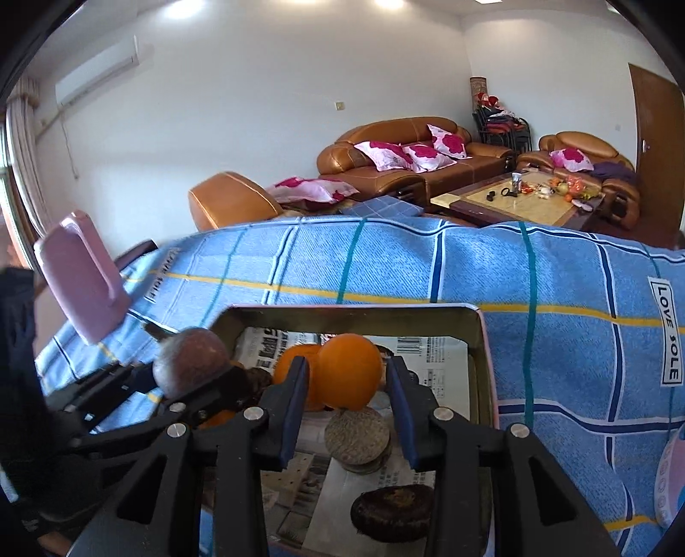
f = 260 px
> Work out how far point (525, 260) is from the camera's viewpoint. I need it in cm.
16.4 cm
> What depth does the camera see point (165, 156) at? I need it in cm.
152.2 cm
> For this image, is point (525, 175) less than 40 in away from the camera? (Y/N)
N
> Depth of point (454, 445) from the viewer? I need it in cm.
6.1 cm
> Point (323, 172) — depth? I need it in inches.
88.0 in
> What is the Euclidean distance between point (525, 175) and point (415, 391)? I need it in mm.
2012 mm
